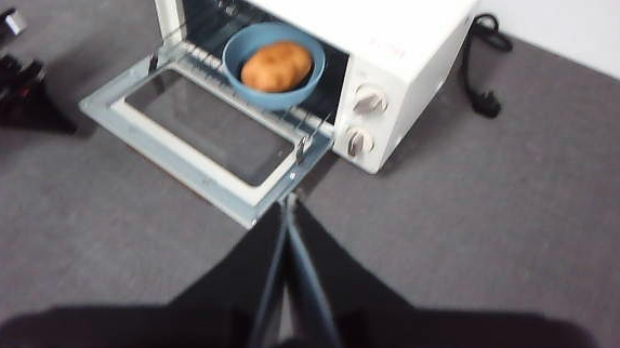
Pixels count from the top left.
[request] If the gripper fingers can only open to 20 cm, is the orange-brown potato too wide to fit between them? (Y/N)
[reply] N
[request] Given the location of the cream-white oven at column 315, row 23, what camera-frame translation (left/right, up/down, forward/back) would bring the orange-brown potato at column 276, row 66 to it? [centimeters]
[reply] Right by 4.2 cm, up by 4.1 cm, back by 4.3 cm
